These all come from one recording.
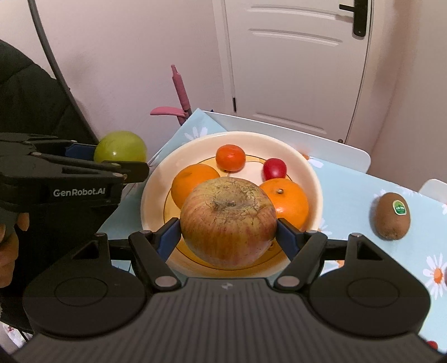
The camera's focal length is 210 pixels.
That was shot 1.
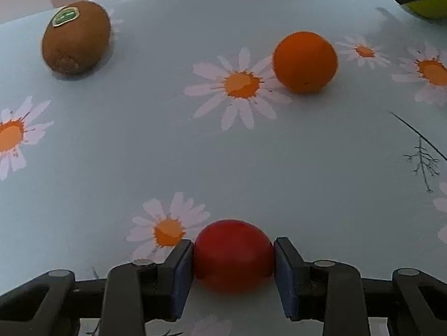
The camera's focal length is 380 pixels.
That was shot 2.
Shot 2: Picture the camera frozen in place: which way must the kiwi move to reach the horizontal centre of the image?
right
